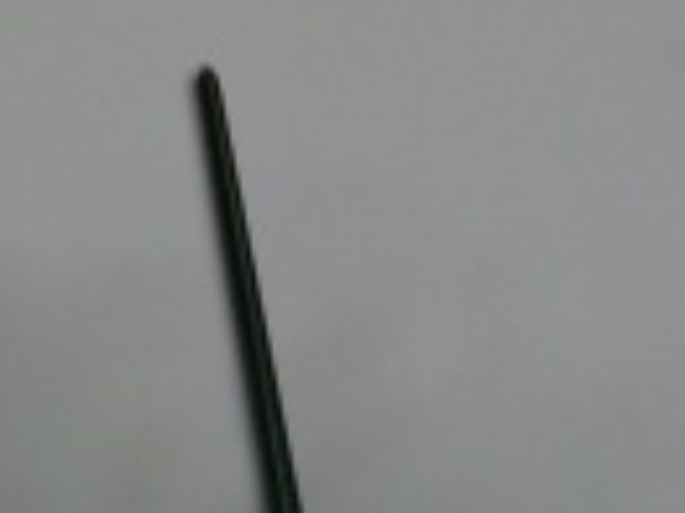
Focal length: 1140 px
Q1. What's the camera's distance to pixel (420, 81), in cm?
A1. 29.9 centimeters

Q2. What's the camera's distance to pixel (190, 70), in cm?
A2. 27.3 centimeters

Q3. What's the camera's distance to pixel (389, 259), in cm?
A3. 26.3 centimeters

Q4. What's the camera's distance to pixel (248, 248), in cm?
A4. 25.0 centimeters

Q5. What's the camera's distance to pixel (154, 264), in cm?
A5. 24.1 centimeters

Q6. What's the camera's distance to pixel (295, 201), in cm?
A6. 26.3 centimeters

